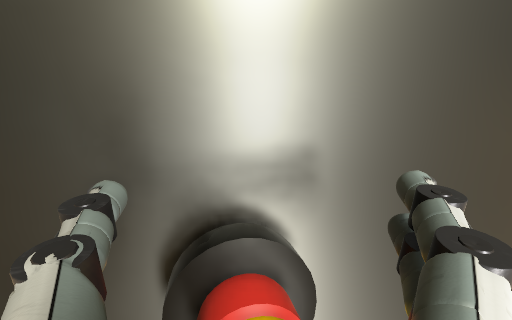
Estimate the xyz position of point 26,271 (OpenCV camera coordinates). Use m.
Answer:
(-0.061, 0.030, 0.067)

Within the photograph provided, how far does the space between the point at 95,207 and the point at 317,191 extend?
15.1 centimetres

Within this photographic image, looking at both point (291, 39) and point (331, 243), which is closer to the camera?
point (291, 39)

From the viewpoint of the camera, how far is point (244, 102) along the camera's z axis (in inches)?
7.08

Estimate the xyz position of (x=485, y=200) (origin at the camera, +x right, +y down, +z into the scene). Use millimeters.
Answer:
(218, 38, 239)

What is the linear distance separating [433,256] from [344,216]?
144 mm

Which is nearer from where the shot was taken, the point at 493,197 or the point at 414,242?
the point at 414,242

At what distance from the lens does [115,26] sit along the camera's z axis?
0.157 m

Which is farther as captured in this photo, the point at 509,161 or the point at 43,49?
the point at 509,161

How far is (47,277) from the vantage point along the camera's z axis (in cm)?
6.4

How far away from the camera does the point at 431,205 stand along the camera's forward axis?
87mm

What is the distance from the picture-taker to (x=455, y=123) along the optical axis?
0.221m

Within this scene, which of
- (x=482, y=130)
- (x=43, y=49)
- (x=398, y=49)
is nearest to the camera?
(x=43, y=49)

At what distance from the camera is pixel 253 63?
17.8cm

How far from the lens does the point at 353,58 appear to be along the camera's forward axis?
0.193 metres

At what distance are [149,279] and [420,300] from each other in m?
0.178

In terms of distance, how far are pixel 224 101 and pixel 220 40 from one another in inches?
1.60

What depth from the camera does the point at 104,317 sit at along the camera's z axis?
63 mm

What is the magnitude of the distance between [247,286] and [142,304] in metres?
0.092

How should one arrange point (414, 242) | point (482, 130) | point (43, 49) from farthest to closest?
point (482, 130) > point (43, 49) > point (414, 242)

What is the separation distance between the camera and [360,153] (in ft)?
0.671

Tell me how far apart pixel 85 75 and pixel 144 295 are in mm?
155

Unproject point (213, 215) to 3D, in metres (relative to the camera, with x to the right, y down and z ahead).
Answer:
(-0.031, 0.041, 0.185)
